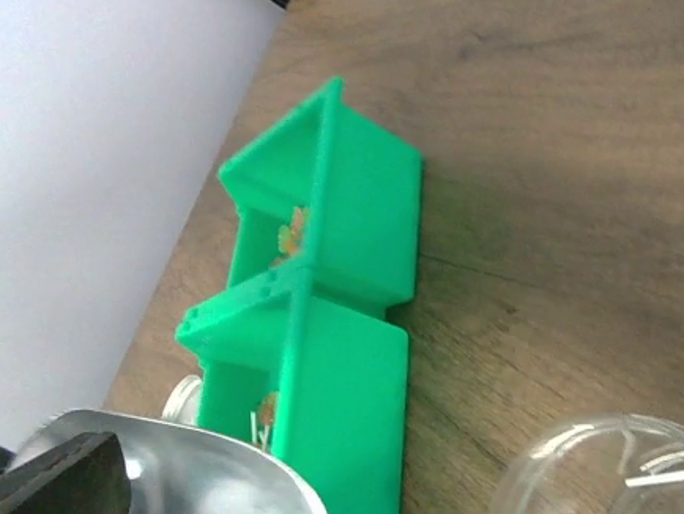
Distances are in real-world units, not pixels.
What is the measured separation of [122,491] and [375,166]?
27.9 cm

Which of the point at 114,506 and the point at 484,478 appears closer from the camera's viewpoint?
the point at 114,506

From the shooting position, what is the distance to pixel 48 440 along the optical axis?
0.18m

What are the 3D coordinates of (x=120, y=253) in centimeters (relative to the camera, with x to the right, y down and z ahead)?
(-26.4, -0.5, 76.2)

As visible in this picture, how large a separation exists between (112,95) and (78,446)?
70.0 centimetres

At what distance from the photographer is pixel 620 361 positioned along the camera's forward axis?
0.774ft

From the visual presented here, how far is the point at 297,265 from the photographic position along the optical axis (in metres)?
0.31

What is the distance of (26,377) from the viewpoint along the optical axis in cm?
74.6

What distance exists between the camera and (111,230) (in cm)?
75.2

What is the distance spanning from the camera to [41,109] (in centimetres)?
69.1

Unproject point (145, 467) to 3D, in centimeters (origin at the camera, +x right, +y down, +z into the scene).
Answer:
(-5.1, 5.5, 16.8)

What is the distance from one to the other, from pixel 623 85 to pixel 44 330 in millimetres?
685

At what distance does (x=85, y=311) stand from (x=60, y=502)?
72.8cm

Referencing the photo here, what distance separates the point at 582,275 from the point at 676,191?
0.05m

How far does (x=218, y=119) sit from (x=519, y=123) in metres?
0.52

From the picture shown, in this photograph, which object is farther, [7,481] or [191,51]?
[191,51]

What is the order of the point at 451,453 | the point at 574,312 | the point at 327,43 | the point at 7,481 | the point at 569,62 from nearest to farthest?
the point at 7,481, the point at 574,312, the point at 451,453, the point at 569,62, the point at 327,43

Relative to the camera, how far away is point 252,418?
0.42m

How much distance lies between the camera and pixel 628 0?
29.8cm

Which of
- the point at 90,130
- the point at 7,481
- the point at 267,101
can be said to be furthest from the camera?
the point at 90,130

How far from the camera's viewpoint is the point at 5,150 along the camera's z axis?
684 mm

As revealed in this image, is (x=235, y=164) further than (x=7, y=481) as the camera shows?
Yes

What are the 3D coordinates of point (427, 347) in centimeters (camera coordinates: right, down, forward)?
(4.7, 4.9, 32.9)
